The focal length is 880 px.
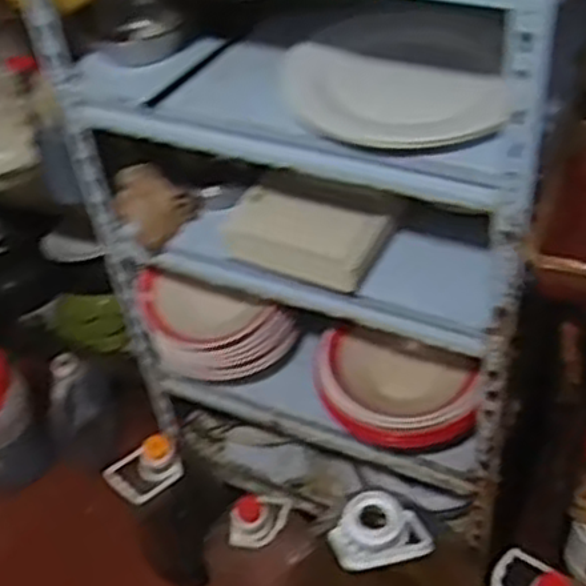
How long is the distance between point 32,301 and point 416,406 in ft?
3.27

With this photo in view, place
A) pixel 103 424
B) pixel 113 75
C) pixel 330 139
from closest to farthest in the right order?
pixel 330 139
pixel 113 75
pixel 103 424

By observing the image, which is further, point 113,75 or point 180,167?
point 180,167

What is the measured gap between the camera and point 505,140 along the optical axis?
2.729 feet

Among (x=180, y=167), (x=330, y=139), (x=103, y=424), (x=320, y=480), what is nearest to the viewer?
(x=330, y=139)

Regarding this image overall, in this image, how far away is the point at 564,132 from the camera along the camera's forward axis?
3.533 feet

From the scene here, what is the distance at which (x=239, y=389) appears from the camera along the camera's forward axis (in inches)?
54.71

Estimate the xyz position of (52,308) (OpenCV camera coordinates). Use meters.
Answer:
(-0.527, 0.033, 1.947)

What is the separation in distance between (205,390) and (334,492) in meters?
0.30

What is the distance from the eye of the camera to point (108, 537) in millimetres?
1686

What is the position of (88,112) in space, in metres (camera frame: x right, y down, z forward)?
(-0.248, -0.219, 1.068)

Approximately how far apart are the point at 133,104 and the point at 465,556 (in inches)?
33.36

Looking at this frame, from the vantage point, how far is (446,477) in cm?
128.6

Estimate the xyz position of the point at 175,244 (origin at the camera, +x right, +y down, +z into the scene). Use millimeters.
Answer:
(-161, -67, 1207)

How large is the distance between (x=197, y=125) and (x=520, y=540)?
31.50 inches

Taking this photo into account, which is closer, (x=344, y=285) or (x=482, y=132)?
(x=482, y=132)

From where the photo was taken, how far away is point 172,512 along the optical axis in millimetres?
1541

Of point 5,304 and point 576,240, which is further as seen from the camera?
point 5,304

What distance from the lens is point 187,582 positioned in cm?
155.8

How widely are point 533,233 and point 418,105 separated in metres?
0.17

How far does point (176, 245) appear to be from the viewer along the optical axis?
120.6 centimetres

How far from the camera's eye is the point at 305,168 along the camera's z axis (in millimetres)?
983

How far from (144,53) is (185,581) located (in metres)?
0.93
